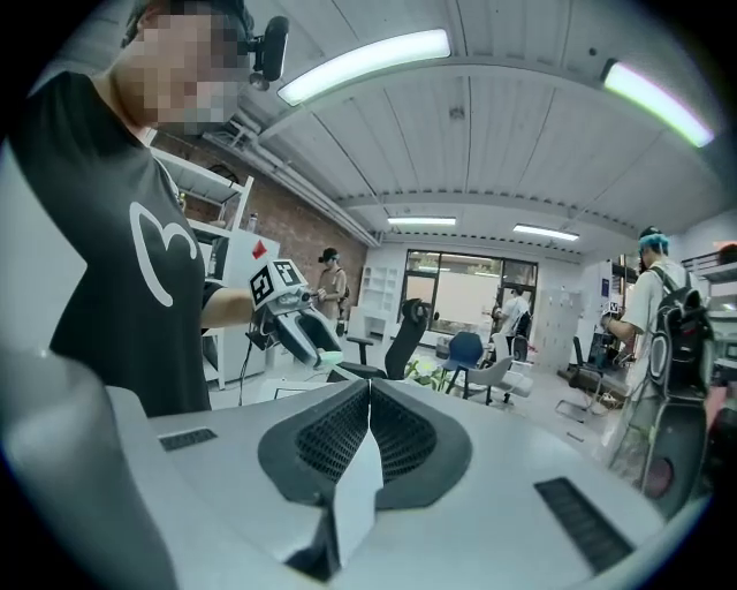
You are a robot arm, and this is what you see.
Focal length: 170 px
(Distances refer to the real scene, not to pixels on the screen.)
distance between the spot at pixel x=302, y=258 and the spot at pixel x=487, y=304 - 4.19 meters
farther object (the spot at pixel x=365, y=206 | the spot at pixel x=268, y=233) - the spot at pixel x=365, y=206
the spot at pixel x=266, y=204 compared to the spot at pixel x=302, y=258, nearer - the spot at pixel x=266, y=204
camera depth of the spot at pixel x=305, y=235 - 2.90 meters
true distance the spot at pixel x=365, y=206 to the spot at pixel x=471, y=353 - 2.96 meters
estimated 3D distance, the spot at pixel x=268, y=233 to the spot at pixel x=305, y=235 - 0.75 meters
